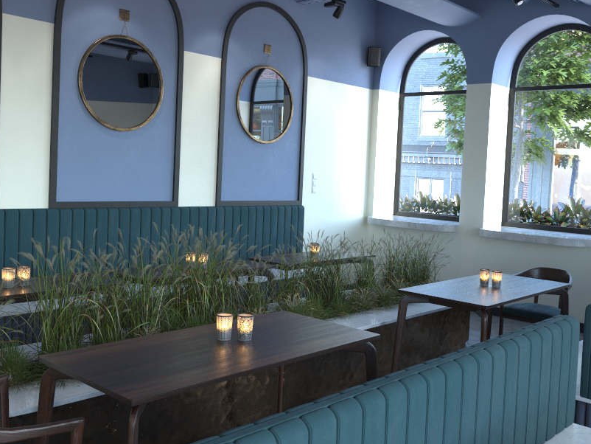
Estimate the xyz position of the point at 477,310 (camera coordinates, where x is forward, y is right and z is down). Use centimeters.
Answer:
(433, 122, 59)

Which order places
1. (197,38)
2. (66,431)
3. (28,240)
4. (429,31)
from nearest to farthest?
1. (66,431)
2. (28,240)
3. (197,38)
4. (429,31)

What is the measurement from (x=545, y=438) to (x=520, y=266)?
4.70 m

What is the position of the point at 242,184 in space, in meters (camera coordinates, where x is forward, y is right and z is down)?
(7.11, -0.57, -0.41)

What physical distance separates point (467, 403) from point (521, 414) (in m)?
0.48

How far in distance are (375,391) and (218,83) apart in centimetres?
531

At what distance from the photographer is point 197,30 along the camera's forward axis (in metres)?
6.49

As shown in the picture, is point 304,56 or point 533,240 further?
point 304,56

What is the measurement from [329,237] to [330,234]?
1.5 inches

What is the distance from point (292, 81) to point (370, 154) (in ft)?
5.63

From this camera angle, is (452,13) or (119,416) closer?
(119,416)

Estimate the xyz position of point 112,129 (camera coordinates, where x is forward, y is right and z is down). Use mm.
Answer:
(5912, -1638, -831)

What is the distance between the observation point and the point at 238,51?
6.89 m

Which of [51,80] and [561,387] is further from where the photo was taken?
[51,80]

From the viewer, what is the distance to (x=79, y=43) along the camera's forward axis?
5623 millimetres

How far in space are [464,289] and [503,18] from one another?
3952 mm

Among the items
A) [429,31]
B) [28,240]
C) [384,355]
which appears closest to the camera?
[384,355]

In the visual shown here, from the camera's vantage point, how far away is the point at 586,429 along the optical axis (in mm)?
2972

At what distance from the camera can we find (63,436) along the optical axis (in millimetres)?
3140

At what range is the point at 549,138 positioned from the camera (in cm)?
748

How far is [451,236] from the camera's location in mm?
7860

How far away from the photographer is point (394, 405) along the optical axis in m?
1.92

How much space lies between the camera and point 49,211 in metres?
5.50
